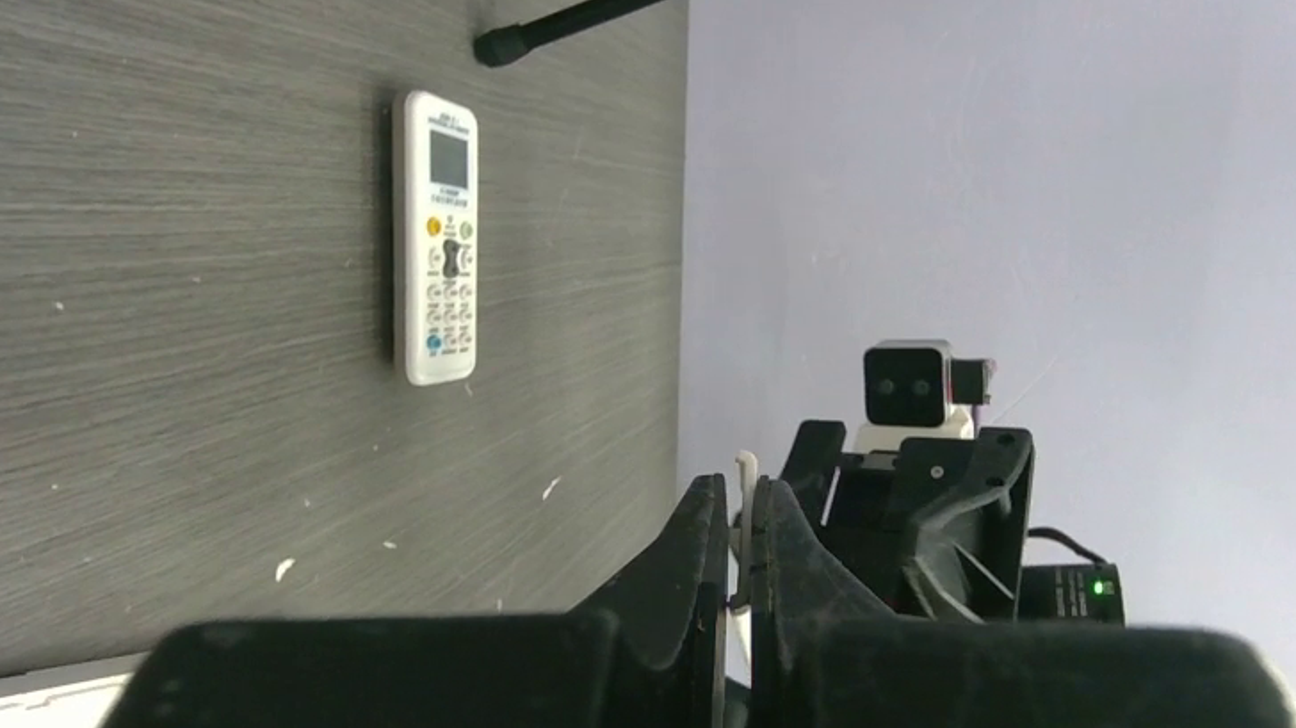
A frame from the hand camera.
length the remote control at x=435, y=171 please
~131 millimetres.

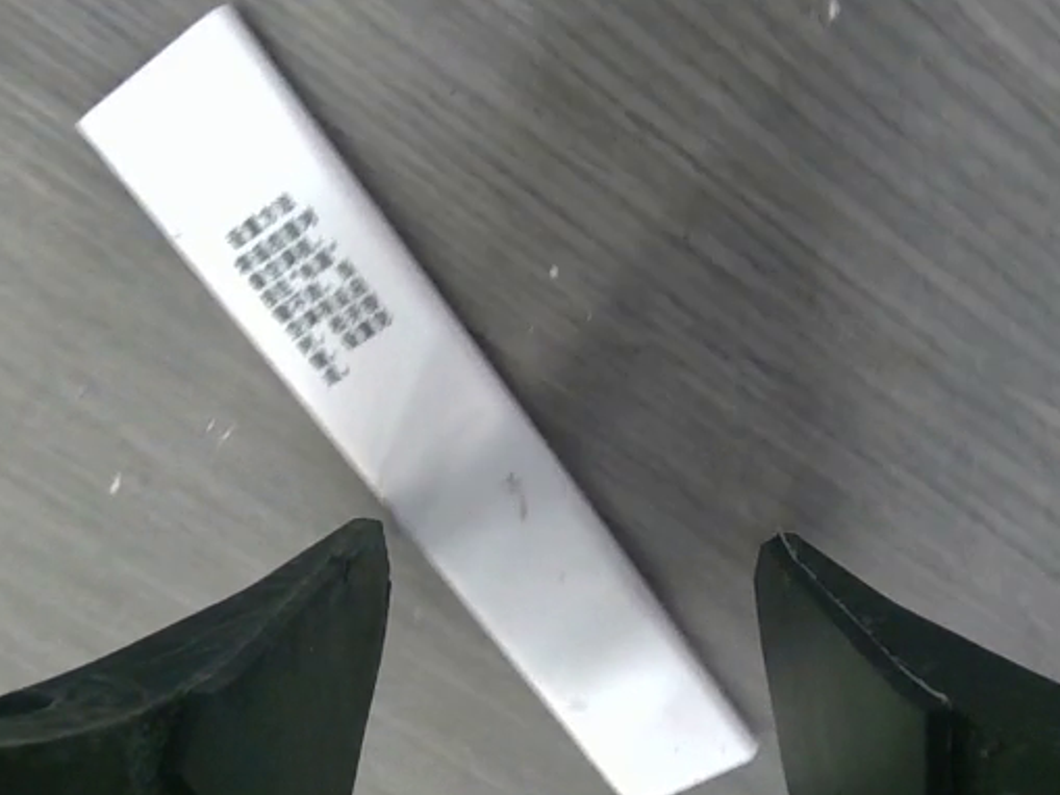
length the long white strip at x=205, y=136 please
~152 millimetres.

